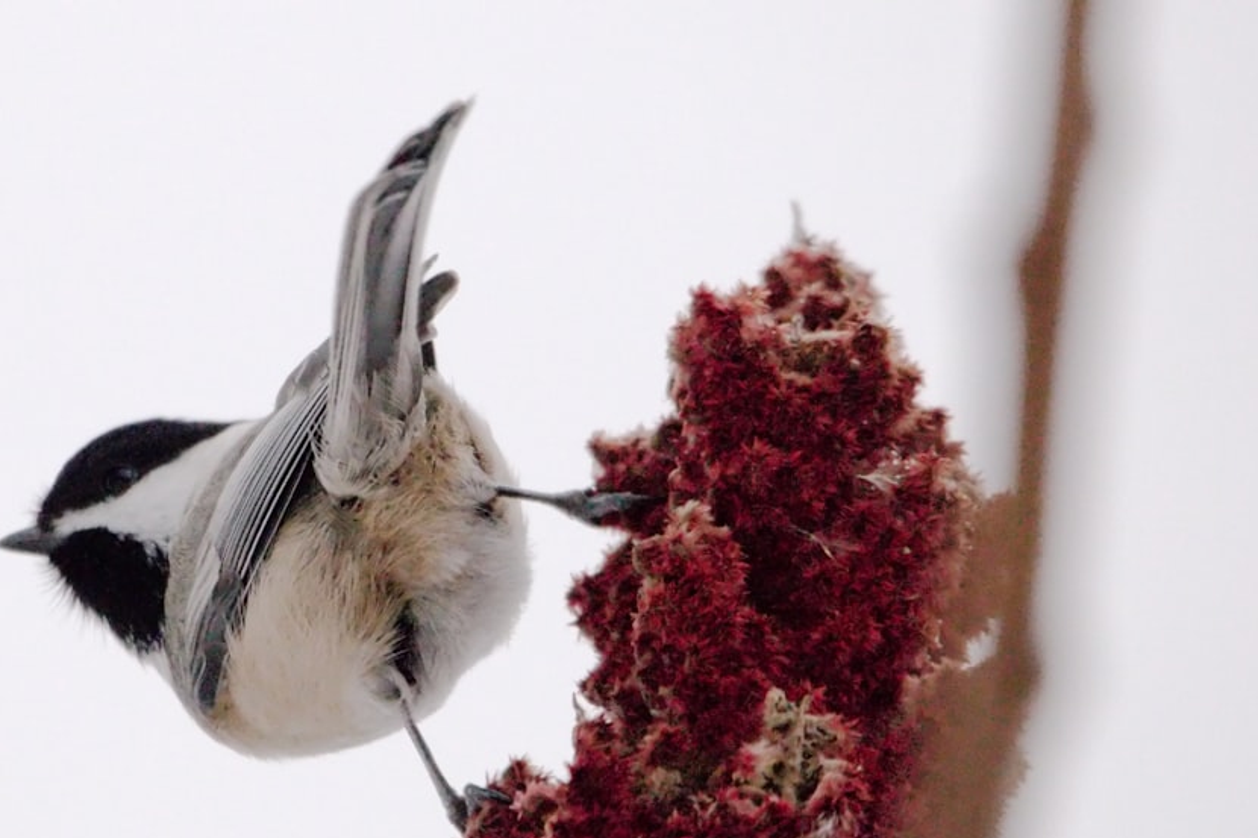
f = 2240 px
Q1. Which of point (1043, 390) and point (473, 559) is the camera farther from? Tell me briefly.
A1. I think point (473, 559).

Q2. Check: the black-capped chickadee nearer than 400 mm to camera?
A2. yep

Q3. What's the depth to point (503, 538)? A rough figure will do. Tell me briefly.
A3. The camera is 287 mm from point (503, 538).

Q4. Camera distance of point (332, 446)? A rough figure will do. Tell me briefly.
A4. Close to 276 mm.

